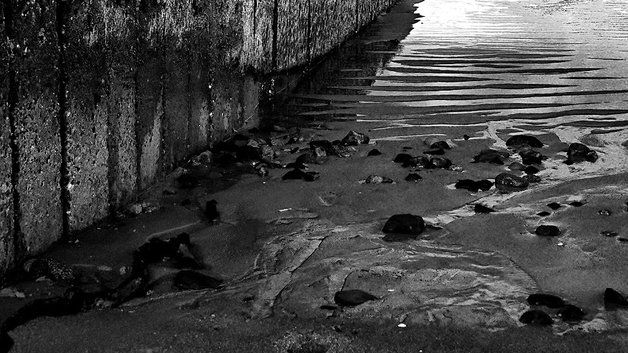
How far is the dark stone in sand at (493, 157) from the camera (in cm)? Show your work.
Opposite edges: (475, 155), (509, 158)
Actual size ≈ 21.3 cm
Apparent size = √((509 - 475)² + (158 - 155)²) = 34 px
Focal length ≈ 830 px
Depth = focal length · actual size / apparent size = 830 · 21.3 / 34 = 520.0 cm
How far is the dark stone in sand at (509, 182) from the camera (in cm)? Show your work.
Opposite edges: (494, 182), (528, 182)
Actual size ≈ 19.0 cm
Apparent size = 528 - 494 = 34 px
Depth = focal length · actual size / apparent size = 830 · 19.0 / 34 = 463.8 cm
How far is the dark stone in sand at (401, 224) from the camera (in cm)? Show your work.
Opposite edges: (384, 224), (425, 227)
Actual size ≈ 19.9 cm
Apparent size = √((425 - 384)² + (227 - 224)²) = 41 px
Depth = focal length · actual size / apparent size = 830 · 19.9 / 41 = 402.9 cm
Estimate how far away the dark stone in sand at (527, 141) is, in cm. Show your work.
Opposite edges: (506, 145), (542, 142)
Actual size ≈ 23.5 cm
Apparent size = √((542 - 506)² + (145 - 142)²) = 36 px
Depth = focal length · actual size / apparent size = 830 · 23.5 / 36 = 541.8 cm
